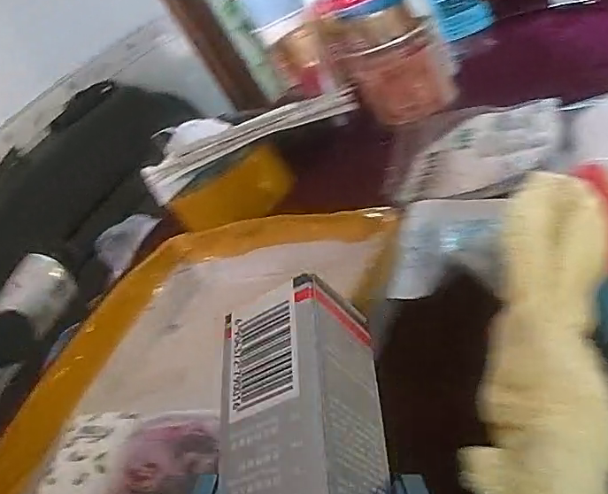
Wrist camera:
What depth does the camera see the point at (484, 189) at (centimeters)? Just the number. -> 33
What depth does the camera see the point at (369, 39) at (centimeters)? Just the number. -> 44
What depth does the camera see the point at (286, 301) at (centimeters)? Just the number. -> 13
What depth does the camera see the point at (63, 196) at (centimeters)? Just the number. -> 131
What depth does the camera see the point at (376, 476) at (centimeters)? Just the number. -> 10
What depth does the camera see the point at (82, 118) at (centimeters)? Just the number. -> 146
